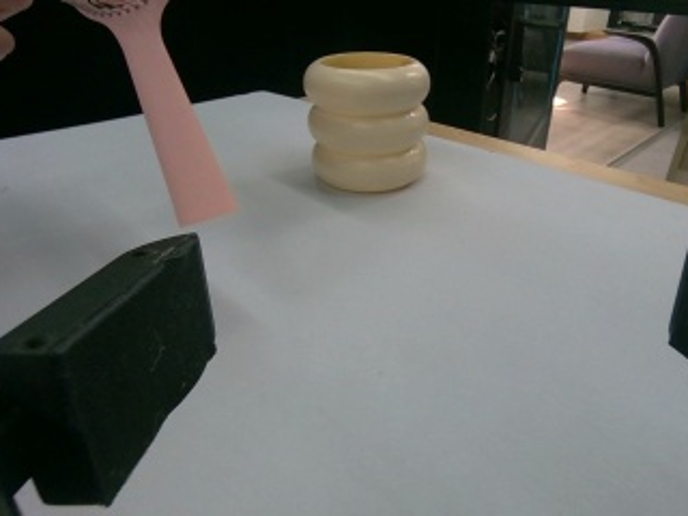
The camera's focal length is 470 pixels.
Q: For a two-finger grasp, how wide is the cup? (Unit: mm)
A: ~97 mm
Q: which of the cup and the pink brush does the camera see from farther away
A: the cup
